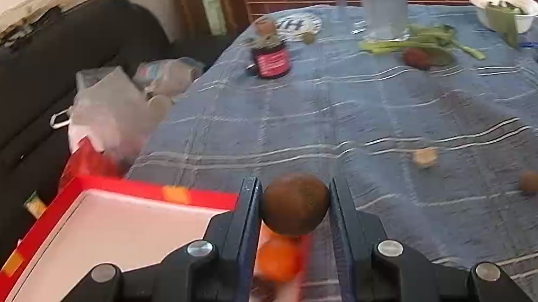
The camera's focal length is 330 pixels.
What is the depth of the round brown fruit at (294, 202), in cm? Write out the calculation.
Real span ~ 2.2 cm
Endpoints: (294, 173), (294, 236)
Apparent span = 236 - 173 = 63 px
Depth = focal length * real span / apparent span = 330 * 2.2 / 63 = 11.5 cm
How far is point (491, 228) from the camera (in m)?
0.218
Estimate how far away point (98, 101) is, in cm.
67.0
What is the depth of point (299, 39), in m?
0.599
